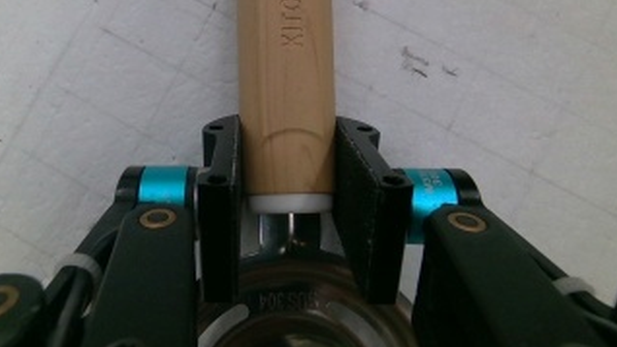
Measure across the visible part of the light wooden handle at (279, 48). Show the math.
True span ≈ 2.0 cm
Edges: (240, 49), (333, 47)
Span in pixels = √((333 - 240)² + (49 - 47)²) = 93 px
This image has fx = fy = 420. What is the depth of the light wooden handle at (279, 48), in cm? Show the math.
Depth = focal length · true span / span in pixels = 420 · 2.0 / 93 = 9.0 cm
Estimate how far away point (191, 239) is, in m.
0.07
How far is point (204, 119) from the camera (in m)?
0.11
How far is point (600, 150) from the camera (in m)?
0.11
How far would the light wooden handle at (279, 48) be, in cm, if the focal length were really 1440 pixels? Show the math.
Depth = focal length · true span / span in pixels = 1440 · 2.0 / 93 = 31.0 cm
